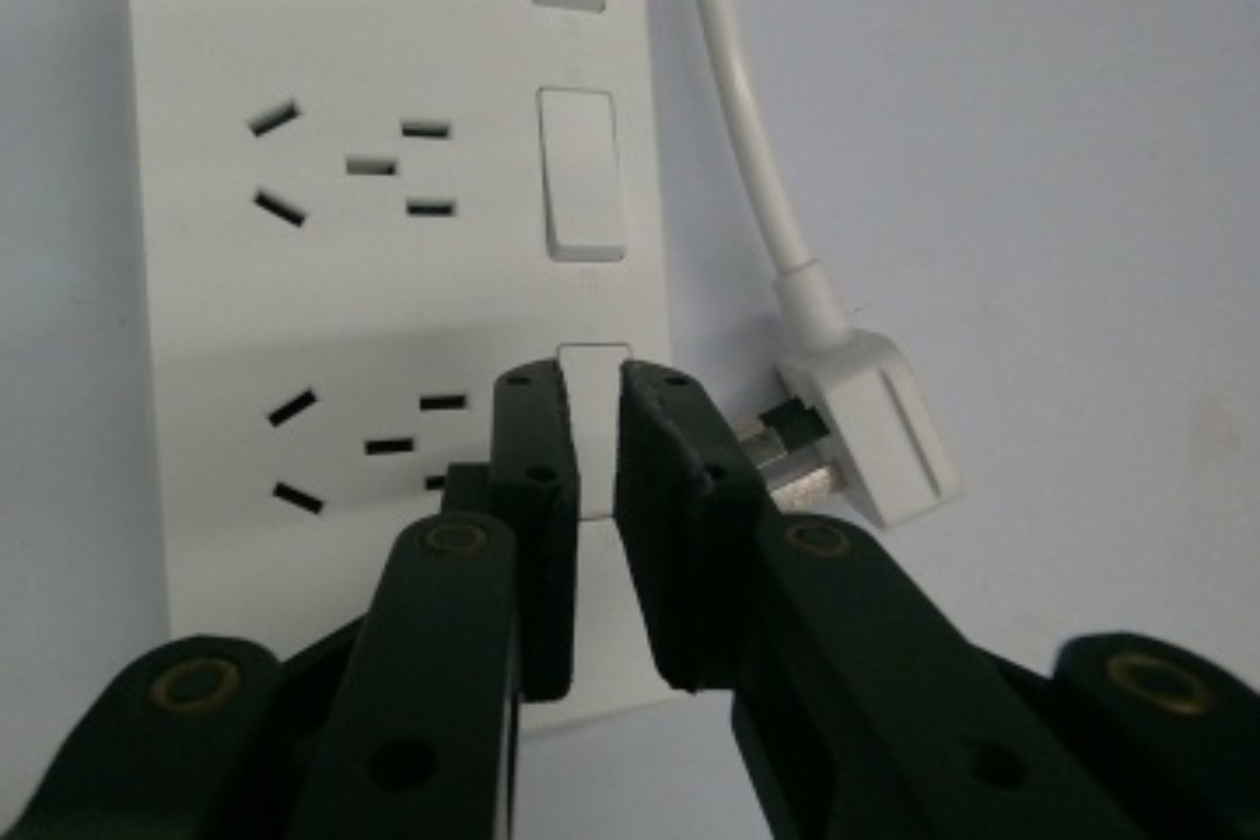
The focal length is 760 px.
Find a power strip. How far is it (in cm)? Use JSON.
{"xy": [400, 225], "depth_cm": 12.0}
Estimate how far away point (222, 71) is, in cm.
11.3
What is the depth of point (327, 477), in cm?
11.6
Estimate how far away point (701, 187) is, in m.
0.165
